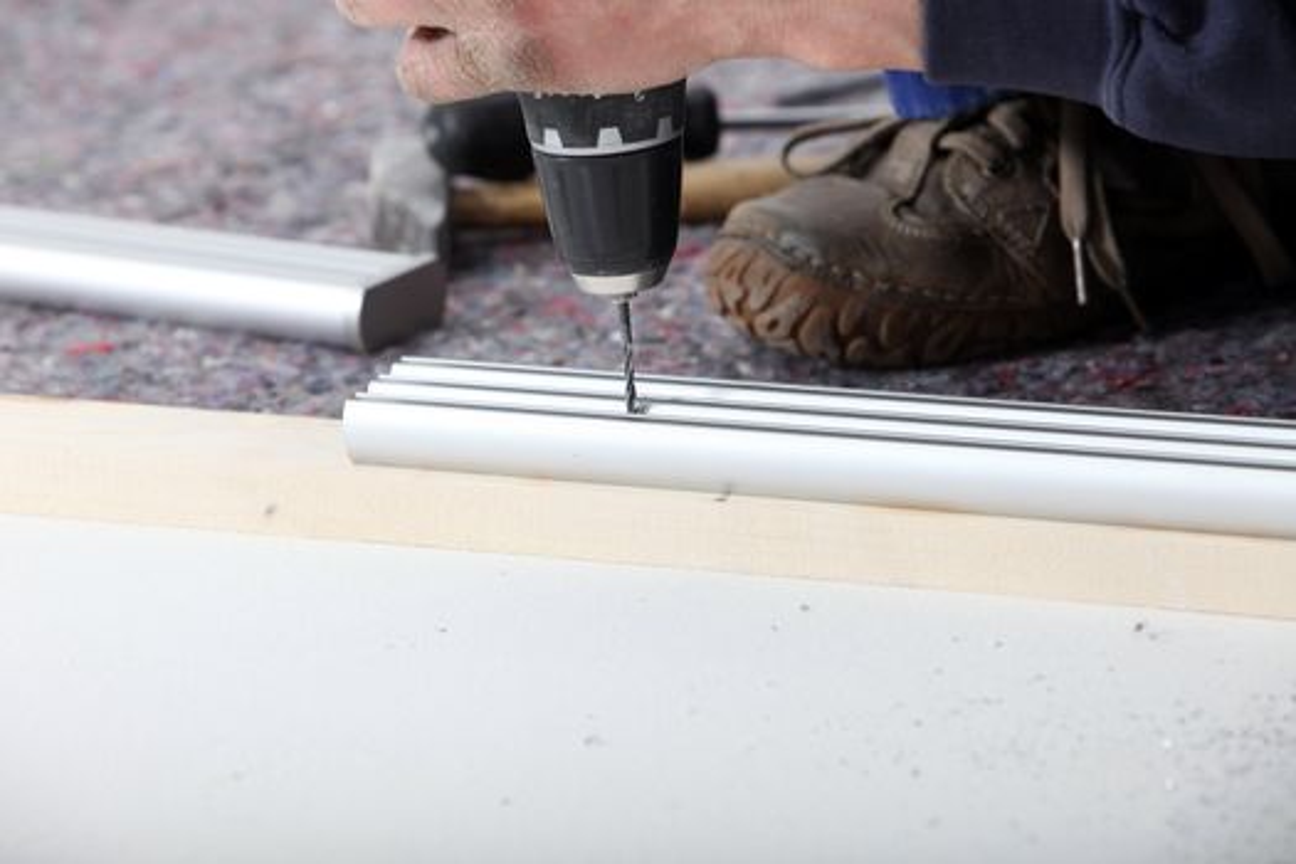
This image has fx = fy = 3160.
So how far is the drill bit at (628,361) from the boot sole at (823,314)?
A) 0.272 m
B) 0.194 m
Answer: B
